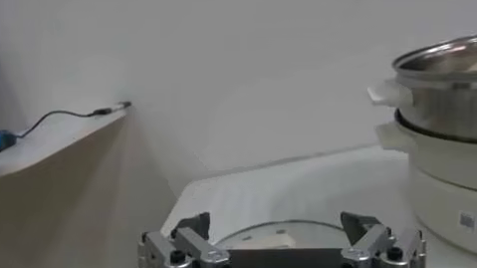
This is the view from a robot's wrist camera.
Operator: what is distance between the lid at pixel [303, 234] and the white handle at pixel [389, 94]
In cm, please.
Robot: around 23.4 cm
